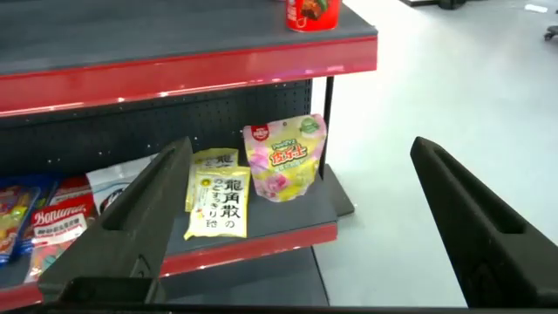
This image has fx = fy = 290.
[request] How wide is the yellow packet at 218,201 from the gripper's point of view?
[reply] approx. 11.9 cm
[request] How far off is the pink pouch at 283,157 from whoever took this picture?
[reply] approx. 60.2 cm
